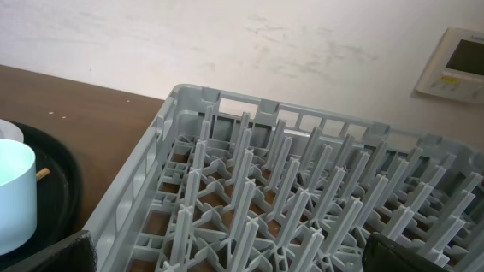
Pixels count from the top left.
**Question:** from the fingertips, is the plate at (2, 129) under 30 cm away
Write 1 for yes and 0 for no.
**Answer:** 0

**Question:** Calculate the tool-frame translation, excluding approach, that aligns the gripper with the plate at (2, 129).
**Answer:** left: 30.9 cm / down: 6.7 cm

